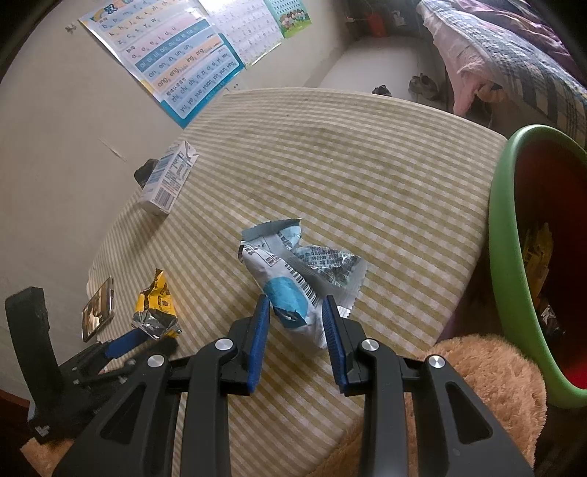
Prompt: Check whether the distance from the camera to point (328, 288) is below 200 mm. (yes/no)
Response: Yes

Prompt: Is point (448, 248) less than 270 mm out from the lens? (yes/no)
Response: Yes

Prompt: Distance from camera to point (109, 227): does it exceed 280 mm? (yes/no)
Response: Yes

